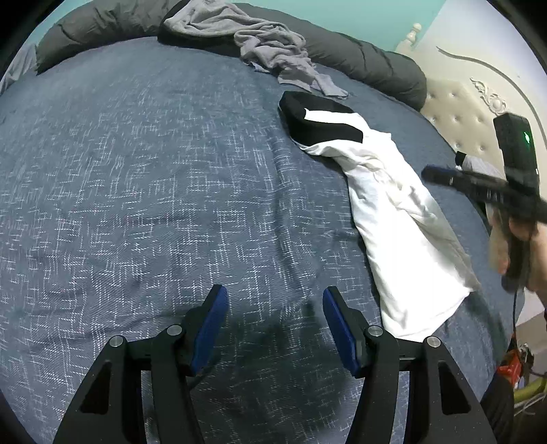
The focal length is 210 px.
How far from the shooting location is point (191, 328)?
7.0 centimetres

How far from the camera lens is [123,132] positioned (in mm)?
161

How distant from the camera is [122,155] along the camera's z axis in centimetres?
14.7

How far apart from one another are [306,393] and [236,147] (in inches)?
8.49

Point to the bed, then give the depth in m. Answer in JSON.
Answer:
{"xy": [137, 171], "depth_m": 0.144}

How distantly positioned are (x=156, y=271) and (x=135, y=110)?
0.673 feet

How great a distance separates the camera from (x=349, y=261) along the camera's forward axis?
16.1 centimetres

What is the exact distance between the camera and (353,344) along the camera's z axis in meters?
0.06

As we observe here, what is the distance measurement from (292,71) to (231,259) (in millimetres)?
445

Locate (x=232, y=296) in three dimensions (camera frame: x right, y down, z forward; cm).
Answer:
(-2.2, 4.5, 12.0)

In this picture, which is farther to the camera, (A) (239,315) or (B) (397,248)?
(B) (397,248)

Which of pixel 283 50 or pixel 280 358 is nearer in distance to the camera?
pixel 280 358

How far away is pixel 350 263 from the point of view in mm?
160

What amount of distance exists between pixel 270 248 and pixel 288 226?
0.03m

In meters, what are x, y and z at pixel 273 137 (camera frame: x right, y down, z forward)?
(0.005, -0.099, 0.222)

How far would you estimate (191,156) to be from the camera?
0.17m

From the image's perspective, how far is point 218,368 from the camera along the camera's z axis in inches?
3.66

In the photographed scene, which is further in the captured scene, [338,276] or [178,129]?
[178,129]
